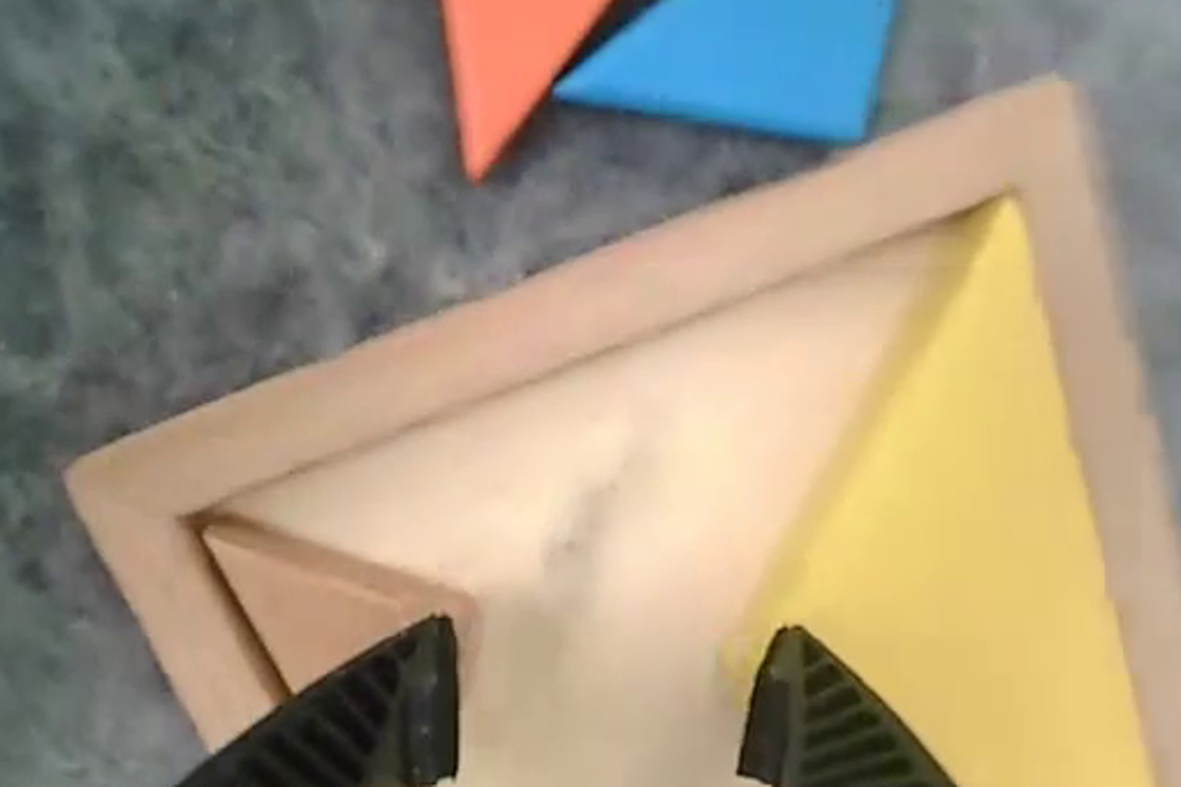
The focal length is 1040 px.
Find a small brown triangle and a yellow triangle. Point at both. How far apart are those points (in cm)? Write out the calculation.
Small brown triangle: pixel (318, 605), depth ≈ 13.0 cm
Yellow triangle: pixel (941, 559), depth ≈ 13.1 cm
Offset across the image ≈ 7.8 cm
Depth offset = 13.1 - 13.0 = 0.1 cm
Distance = √(offset across the image² + depth offset²) = √(7.8² + 0.1²) = 7.8 cm
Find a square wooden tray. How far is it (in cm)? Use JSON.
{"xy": [587, 447], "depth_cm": 13.1}
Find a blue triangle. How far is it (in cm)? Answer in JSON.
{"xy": [772, 42], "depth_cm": 11.3}
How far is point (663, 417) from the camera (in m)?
0.131
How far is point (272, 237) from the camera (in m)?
0.122
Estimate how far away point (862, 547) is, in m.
0.130
